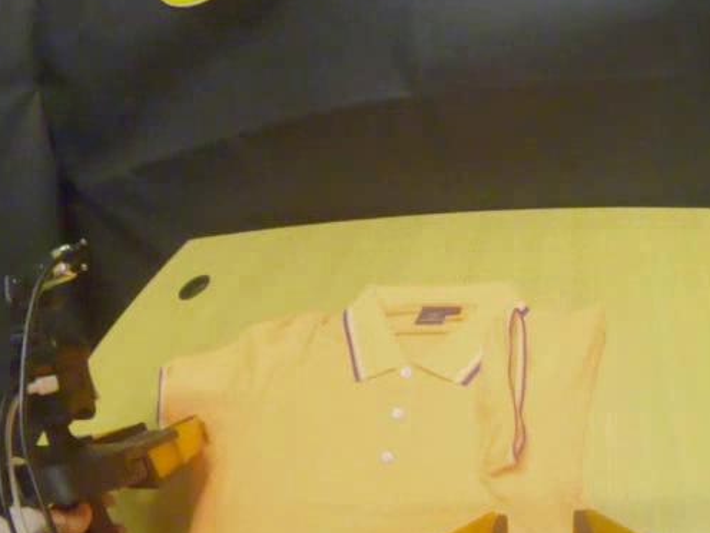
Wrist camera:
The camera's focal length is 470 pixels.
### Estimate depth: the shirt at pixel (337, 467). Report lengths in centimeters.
32cm from the camera.

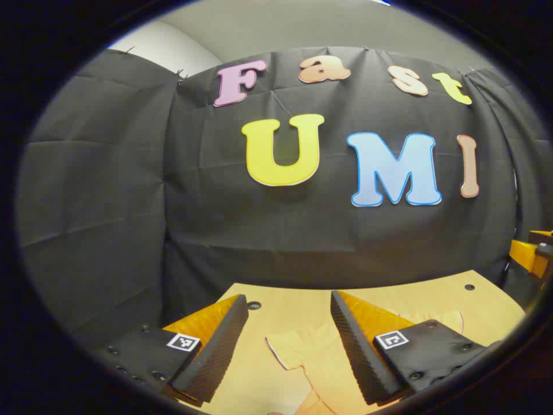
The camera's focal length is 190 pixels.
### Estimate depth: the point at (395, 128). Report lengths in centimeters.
67cm from the camera.

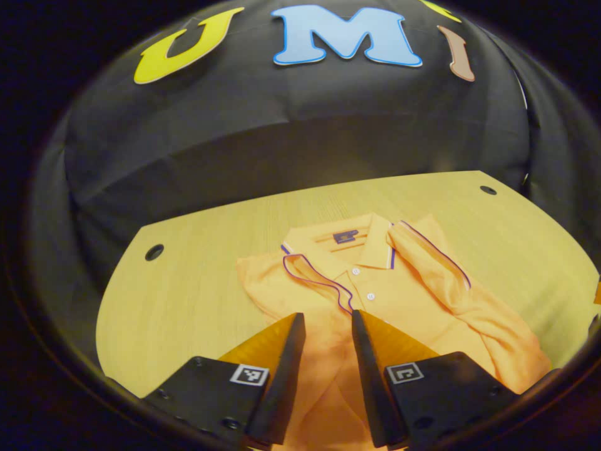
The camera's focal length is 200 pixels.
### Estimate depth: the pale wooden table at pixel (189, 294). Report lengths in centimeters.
28cm from the camera.

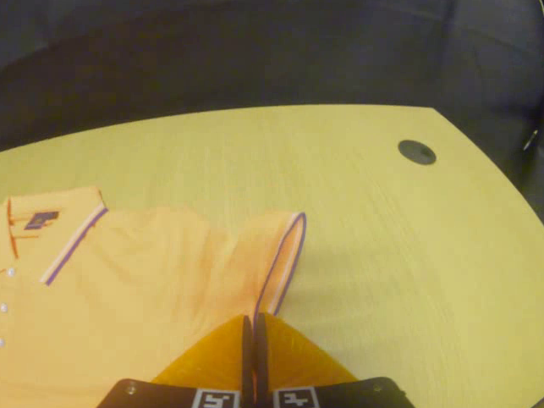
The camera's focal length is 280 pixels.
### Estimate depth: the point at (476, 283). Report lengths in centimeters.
18cm from the camera.

